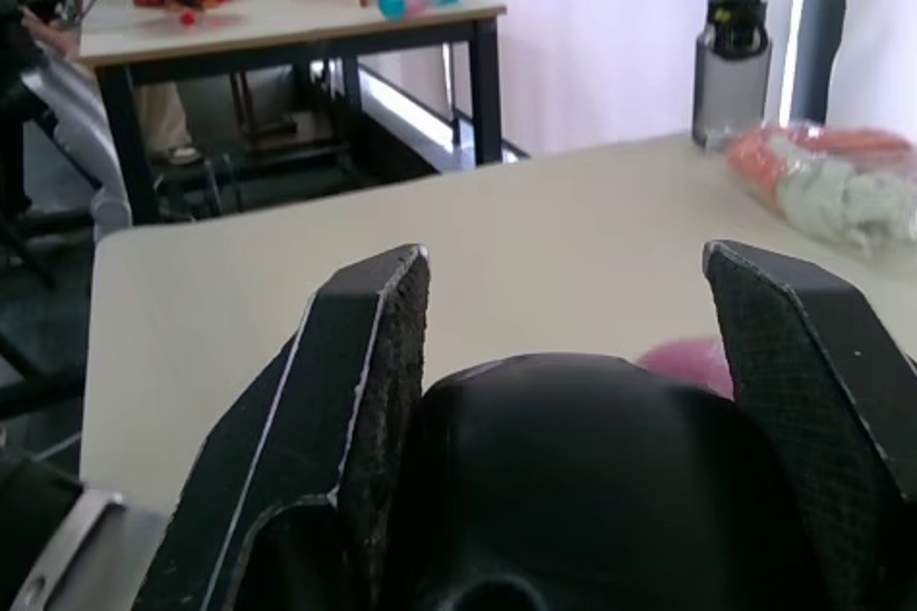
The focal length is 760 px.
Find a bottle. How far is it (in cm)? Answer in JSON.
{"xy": [732, 47], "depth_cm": 88.1}
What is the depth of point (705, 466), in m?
0.071
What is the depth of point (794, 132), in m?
0.801
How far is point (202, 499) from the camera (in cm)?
5.9
